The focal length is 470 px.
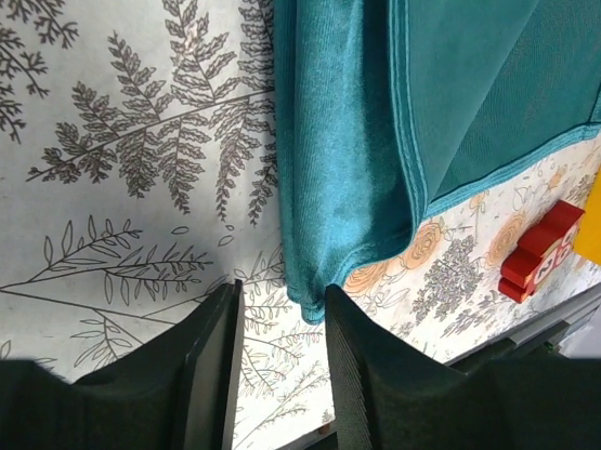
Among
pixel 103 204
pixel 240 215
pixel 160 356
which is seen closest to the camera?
pixel 160 356

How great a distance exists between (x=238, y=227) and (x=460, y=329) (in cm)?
25.1

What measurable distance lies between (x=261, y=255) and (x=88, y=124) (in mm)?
72

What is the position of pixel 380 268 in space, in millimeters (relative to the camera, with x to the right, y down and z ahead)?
(36, 20, 212)

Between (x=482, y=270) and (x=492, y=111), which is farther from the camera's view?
(x=482, y=270)

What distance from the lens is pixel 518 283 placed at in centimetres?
32.5

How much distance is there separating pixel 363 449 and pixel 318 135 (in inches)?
3.25

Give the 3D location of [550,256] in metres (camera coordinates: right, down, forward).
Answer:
(0.174, 0.022, 0.328)

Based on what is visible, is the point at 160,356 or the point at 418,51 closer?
the point at 160,356

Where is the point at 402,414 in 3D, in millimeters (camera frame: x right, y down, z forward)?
(10, 19, 47)

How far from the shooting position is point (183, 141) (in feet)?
0.369

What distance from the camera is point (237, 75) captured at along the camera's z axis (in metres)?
0.114

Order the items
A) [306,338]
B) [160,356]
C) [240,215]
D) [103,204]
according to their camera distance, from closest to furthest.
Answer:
1. [160,356]
2. [103,204]
3. [240,215]
4. [306,338]

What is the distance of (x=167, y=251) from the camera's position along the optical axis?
126mm

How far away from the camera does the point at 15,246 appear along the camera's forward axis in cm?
9.8

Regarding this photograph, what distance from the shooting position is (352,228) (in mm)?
168

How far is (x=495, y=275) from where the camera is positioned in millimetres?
327

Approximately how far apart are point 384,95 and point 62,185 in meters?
0.094

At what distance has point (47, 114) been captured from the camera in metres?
0.089

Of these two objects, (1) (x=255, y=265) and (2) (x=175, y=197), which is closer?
(2) (x=175, y=197)

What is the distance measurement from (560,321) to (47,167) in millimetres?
628

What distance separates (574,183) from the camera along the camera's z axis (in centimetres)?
34.3

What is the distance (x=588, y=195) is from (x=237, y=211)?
353mm
